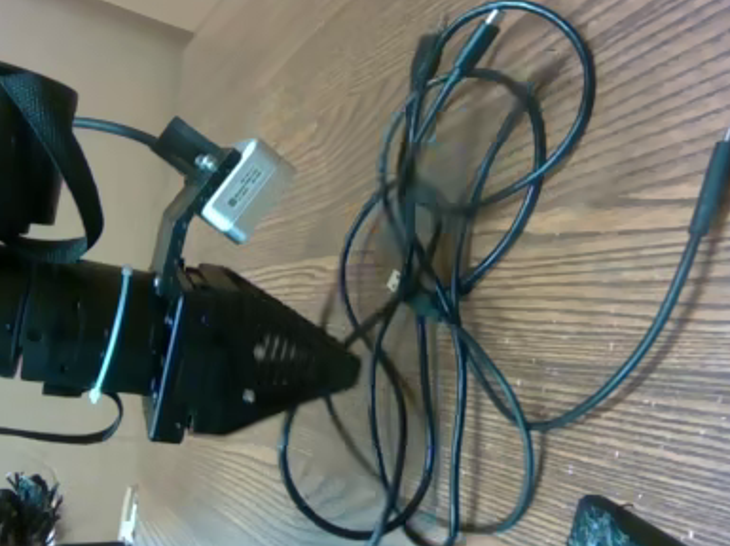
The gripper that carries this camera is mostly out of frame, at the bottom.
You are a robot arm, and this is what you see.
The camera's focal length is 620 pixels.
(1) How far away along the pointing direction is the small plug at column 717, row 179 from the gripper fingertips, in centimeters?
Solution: 15.7
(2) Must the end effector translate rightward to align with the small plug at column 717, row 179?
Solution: yes
